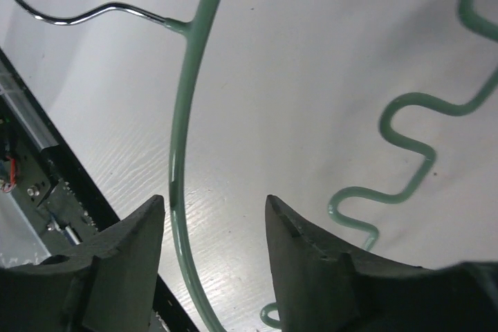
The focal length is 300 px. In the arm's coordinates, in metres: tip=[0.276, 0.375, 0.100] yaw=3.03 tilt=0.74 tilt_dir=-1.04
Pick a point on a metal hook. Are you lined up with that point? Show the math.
Metal hook: at (137, 13)
Going straight down, the gripper lands at: (272, 155)
Gap right in the image ≈ -0.122 m
Gap up in the image ≈ 0.105 m
Image right, in the arm's axes = (cos(yaw), sin(yaw)) = (cos(3.03), sin(3.03)) = (-0.994, 0.111)
Image up, in the arm's axes = (-sin(yaw), cos(yaw)) = (-0.111, -0.994)
Move = gap right × image right + gap up × image up = -0.122 × (-0.994, 0.111) + 0.105 × (-0.111, -0.994) = (0.110, -0.118) m
Target = tip + move = (0.276, 0.375) + (0.110, -0.118) = (0.386, 0.257) m
Distance to move = √(0.110² + (-0.118)²) = 0.161 m
Lined up (within 0.02 m)? 0.161 ≥ 0.02, so no
